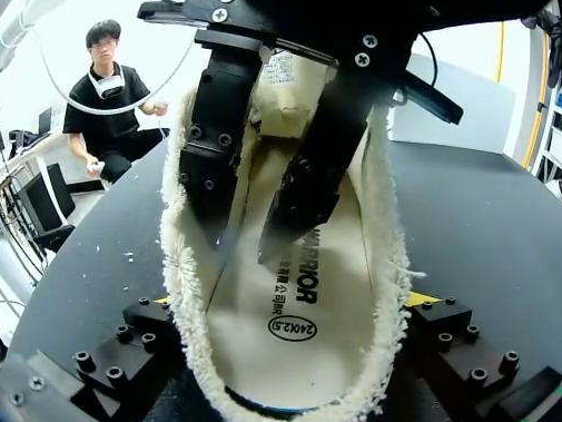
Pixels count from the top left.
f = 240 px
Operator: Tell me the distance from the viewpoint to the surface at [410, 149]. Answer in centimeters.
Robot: Estimated at 29.3 centimeters.
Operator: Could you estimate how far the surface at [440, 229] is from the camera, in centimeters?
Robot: That's 15.6 centimeters.
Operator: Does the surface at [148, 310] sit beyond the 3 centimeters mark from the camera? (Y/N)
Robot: Y
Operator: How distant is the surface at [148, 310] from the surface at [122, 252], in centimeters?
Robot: About 10.4 centimeters, straight-line.
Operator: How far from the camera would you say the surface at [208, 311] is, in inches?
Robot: Around 3.4 inches.
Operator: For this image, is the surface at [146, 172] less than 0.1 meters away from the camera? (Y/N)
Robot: N
